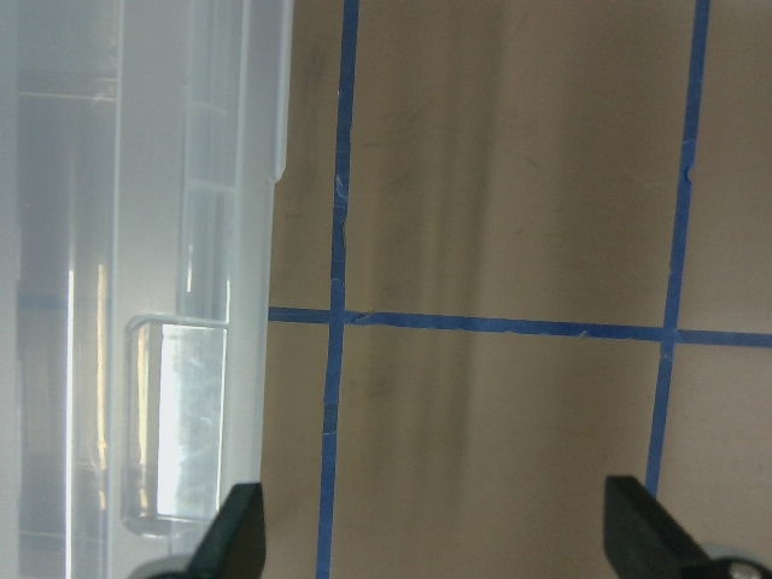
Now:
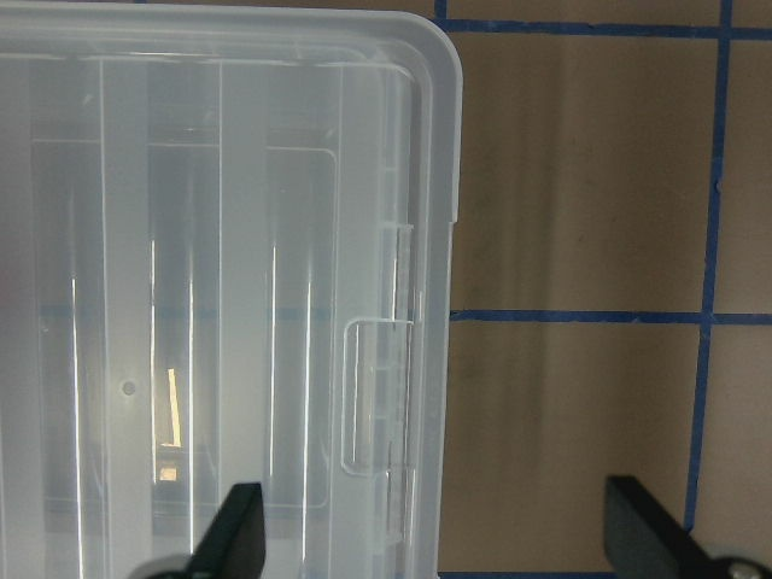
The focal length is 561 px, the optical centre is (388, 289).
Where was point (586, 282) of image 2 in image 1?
[525, 285]
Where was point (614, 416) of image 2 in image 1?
[553, 449]
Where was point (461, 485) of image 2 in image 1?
[365, 525]
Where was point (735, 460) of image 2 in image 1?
[697, 507]
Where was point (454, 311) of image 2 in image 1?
[361, 314]
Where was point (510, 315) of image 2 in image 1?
[431, 321]
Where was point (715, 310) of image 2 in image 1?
[680, 326]
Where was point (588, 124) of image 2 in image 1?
[532, 91]
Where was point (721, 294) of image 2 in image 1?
[688, 307]
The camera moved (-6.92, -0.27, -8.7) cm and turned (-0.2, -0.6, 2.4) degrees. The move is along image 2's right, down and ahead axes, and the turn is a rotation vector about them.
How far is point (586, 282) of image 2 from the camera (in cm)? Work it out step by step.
In image 1: (525, 285)
Lens distortion: small
With the camera's turn undone = (525, 285) rotated by (0.2, 0.6, -2.4) degrees = (531, 277)
Disparity in x = 531 − 586 = -55 px
Pixels from centre = 531 − 388 = 143 px
Depth = (focal length × move right − pixels from centre × move ahead) ÷ disparity = (561 × (-6.92) − 143 × (-8.7)) ÷ (-55) = (-3882.12 − (-1244.1)) ÷ (-55) = -2638.02 ÷ (-55) = 48.0 cm
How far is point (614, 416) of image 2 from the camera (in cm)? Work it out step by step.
In image 1: (553, 449)
Lens distortion: small
With the camera's turn undone = (553, 449) rotated by (0.2, 0.6, -2.4) degrees = (566, 440)
Disparity in x = 566 − 614 = -48 px
Pixels from centre = 566 − 388 = 178 px
Depth = (focal length × move right − pixels from centre × move ahead) ÷ disparity = (561 × (-6.92) − 178 × (-8.7)) ÷ (-48) = (-3882.12 − (-1548.6)) ÷ (-48) = -2333.52 ÷ (-48) = 48.6 cm
